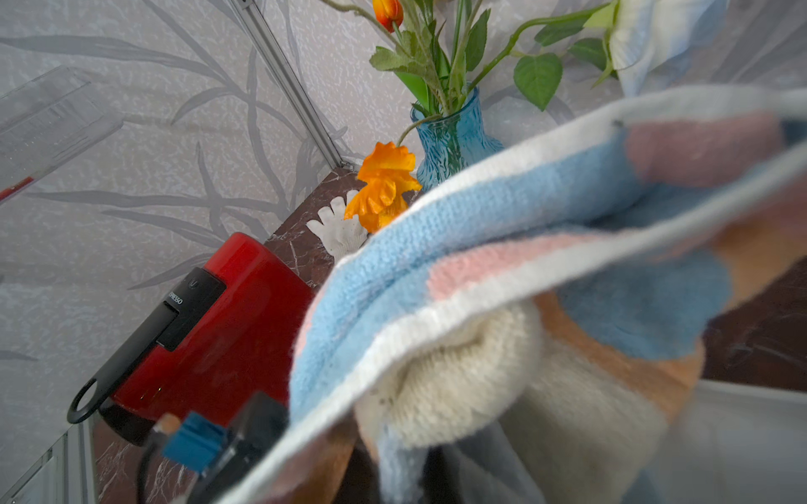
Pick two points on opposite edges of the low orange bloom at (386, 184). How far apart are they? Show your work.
Real span ≈ 5.7 cm
Edges: (363, 227), (406, 148)
Span in pixels = √((406 − 363)² + (227 − 148)²) = 90 px
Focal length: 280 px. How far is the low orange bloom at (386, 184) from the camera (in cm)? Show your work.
Depth = focal length × real span ÷ span in pixels = 280 × 5.7 ÷ 90 = 17.7 cm
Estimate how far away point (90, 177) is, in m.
0.48
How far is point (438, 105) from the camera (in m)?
0.34
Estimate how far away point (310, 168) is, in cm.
76.1
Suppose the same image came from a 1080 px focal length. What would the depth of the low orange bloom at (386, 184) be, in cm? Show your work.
Depth = focal length × real span ÷ span in pixels = 1080 × 5.7 ÷ 90 = 68.4 cm
